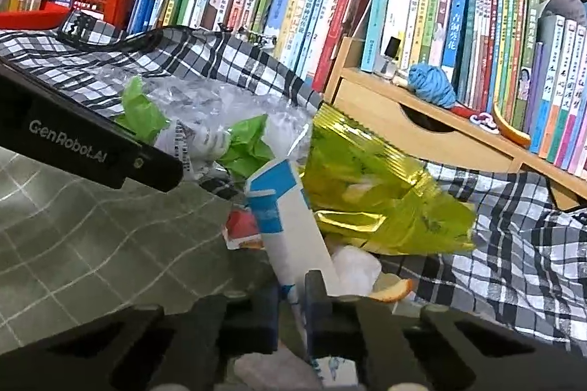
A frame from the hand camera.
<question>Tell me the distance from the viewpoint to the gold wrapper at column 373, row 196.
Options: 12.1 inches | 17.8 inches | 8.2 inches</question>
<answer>8.2 inches</answer>
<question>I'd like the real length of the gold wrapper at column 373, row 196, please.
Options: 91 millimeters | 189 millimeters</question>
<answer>91 millimeters</answer>
